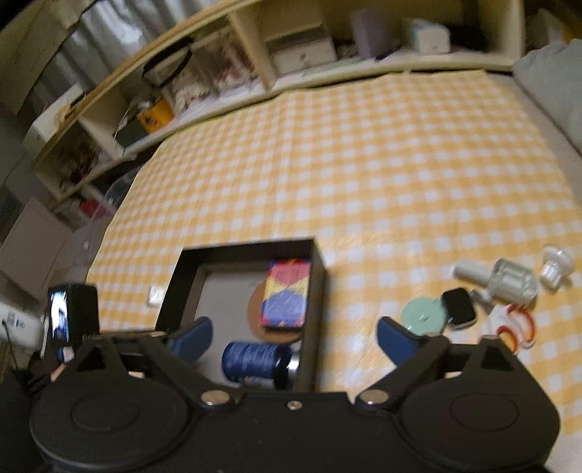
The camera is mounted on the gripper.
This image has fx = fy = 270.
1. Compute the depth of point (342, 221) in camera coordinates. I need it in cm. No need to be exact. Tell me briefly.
About 38 cm from the camera.
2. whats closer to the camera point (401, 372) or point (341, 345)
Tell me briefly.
It's point (401, 372).
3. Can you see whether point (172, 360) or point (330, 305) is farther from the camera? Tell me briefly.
Point (330, 305) is farther.
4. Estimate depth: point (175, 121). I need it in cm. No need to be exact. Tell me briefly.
Approximately 76 cm.
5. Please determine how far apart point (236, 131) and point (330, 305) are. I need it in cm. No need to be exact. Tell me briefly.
The distance is about 48 cm.
